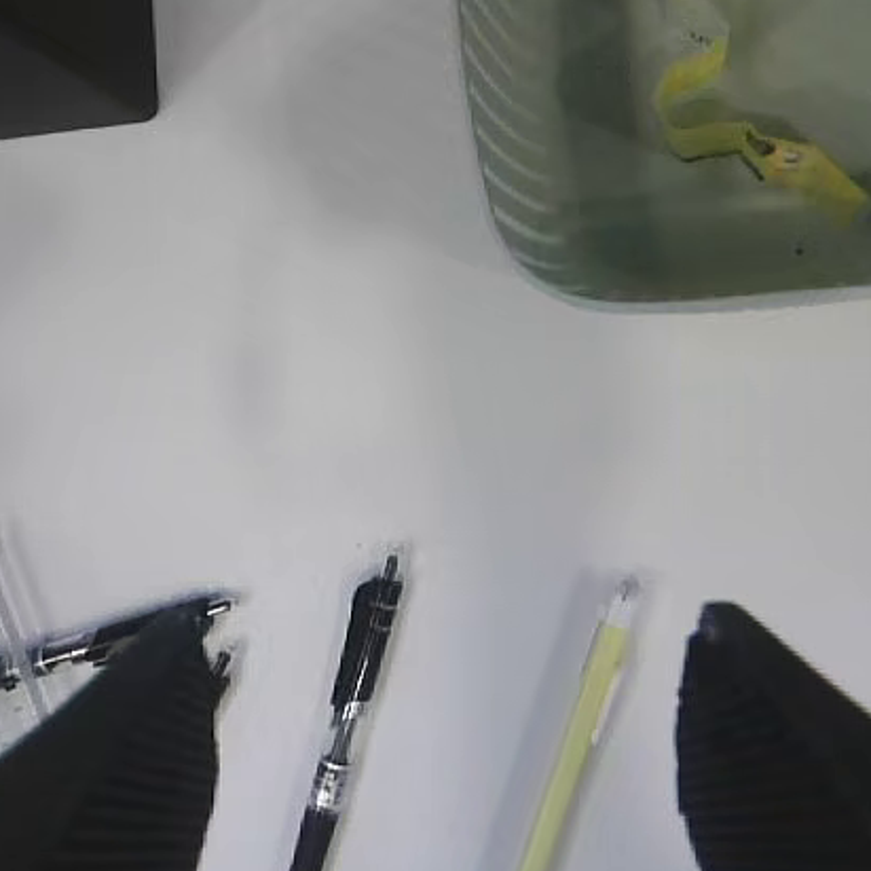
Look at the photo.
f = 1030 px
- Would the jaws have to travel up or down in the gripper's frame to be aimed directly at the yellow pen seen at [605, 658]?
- Down
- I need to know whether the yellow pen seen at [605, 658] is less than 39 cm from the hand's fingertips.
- Yes
